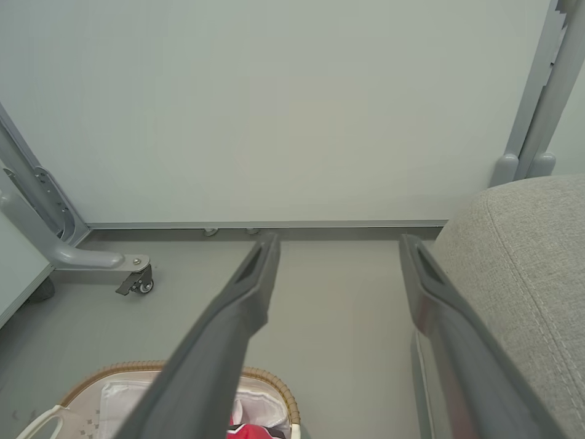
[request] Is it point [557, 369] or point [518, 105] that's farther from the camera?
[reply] point [518, 105]
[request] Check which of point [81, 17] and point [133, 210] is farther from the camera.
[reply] point [133, 210]
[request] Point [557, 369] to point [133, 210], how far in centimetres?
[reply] 79.1
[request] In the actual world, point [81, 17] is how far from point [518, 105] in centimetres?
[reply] 72.5
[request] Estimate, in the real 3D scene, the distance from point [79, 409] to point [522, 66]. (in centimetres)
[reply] 78.6
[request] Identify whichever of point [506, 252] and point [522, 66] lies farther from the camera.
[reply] point [522, 66]
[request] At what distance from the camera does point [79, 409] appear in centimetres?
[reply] 38.7
